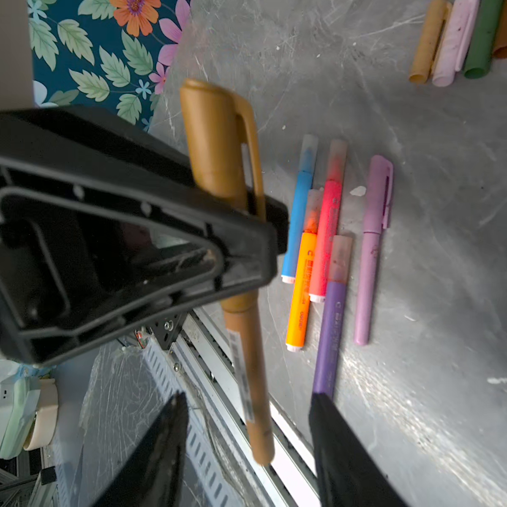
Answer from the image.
**Where do I need to move, side to side and up and down, to be pointing at the ochre pen @ (245, 350)?**
Shift it 0.2 cm to the right and 1.7 cm up.

**my fingertips and the ochre cap @ (213, 140): how far apart?**
7.9 cm in a straight line.

**How much left-right adjustment before the fingers are lined up with the lilac pen @ (372, 250)?**
Should be 9.9 cm to the right.

**Given the gripper's current pointing direction, how far ahead of the fingertips is the lilac pen @ (372, 250)?**
Something like 12.7 cm.

